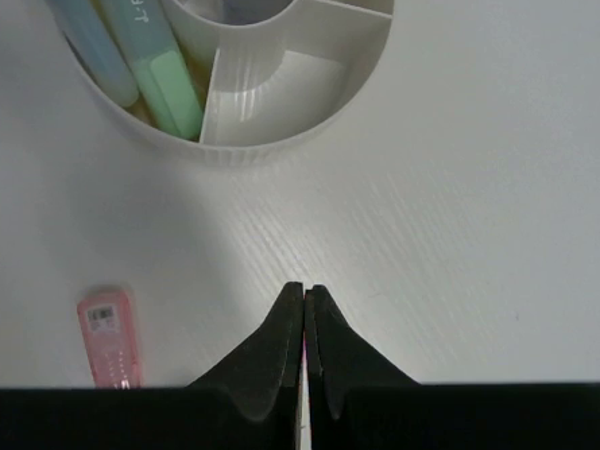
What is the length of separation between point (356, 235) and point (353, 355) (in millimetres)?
234

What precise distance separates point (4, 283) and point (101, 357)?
0.068m

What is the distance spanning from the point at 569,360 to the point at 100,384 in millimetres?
292

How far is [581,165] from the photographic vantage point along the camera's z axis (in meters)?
0.348

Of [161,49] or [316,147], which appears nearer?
[161,49]

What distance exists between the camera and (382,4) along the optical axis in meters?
0.241

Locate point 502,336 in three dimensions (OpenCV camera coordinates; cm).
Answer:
(13.0, 7.2, 33.7)

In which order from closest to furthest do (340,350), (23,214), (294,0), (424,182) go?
(340,350) → (294,0) → (23,214) → (424,182)

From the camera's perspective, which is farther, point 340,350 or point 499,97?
point 499,97

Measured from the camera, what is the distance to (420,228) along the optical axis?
0.331 metres

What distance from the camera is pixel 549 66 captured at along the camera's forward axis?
0.347m

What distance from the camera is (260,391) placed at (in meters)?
0.077

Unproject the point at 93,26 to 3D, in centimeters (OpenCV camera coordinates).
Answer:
(-7.7, -7.4, 19.8)

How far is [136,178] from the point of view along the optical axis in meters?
0.307

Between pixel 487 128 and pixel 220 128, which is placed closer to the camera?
pixel 220 128

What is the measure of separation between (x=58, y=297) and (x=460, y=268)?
24.0cm

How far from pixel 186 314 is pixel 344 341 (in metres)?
0.224

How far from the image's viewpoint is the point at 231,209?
1.032ft

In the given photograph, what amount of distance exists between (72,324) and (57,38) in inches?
6.40

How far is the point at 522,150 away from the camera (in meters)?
0.342

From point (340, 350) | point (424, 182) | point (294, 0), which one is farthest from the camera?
point (424, 182)

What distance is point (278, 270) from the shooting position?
1.043ft

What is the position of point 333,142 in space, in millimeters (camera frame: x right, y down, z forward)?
(21, -51, 324)
